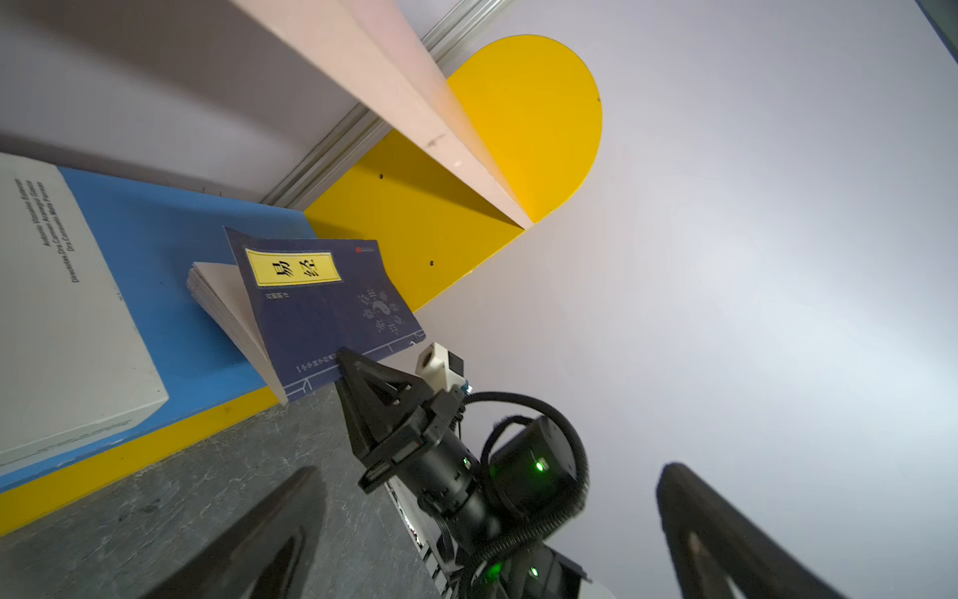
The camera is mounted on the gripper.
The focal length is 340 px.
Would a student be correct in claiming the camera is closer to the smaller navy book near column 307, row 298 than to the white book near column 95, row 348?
No.
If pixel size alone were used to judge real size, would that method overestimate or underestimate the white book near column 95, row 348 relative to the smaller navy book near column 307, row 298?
Overestimate.
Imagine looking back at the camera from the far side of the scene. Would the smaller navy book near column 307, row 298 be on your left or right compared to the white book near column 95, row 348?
Left.
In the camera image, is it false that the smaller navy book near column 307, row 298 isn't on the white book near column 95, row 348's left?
No.
